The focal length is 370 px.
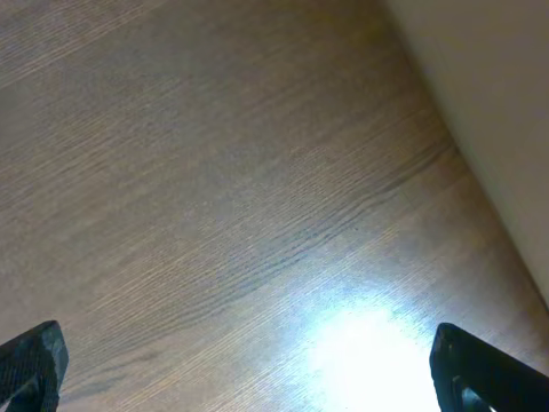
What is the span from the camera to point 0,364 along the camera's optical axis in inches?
2.64

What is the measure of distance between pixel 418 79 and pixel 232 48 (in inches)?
7.76

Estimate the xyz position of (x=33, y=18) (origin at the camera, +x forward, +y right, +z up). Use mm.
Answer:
(314, -215, 167)

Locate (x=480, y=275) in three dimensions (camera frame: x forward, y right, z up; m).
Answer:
(0.413, 0.221, -0.074)

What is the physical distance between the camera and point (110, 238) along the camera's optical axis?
12.81 inches

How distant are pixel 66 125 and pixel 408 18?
344mm

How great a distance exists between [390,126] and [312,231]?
0.449 ft

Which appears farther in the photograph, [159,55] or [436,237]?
[436,237]

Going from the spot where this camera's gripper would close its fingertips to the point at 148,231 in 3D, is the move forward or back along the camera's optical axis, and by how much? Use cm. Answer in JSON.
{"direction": "forward", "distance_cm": 23.9}

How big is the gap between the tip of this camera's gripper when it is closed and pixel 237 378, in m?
0.287

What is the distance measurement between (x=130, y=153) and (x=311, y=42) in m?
0.209

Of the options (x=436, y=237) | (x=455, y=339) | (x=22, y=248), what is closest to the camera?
(x=455, y=339)

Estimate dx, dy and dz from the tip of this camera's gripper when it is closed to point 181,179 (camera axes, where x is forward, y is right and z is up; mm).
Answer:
(246, -80, 60)

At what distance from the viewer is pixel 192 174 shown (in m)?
0.344

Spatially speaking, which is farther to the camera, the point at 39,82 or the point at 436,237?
the point at 436,237

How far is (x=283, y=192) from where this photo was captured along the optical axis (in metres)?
0.364

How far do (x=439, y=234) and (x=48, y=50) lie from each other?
42.1 centimetres

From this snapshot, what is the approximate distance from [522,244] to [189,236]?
0.350m

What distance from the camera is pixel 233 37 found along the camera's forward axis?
355mm

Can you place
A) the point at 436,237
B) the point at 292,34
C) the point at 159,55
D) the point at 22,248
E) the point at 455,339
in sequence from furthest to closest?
the point at 436,237
the point at 292,34
the point at 159,55
the point at 22,248
the point at 455,339

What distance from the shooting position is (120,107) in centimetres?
33.0

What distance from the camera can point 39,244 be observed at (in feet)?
1.021

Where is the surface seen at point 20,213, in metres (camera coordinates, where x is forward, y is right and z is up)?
(0.308, -0.223, -0.007)

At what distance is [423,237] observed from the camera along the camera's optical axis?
0.398 meters

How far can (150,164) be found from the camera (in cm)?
33.5

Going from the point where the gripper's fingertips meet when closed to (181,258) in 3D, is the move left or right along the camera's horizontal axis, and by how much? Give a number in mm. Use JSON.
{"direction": "left", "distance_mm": 80}
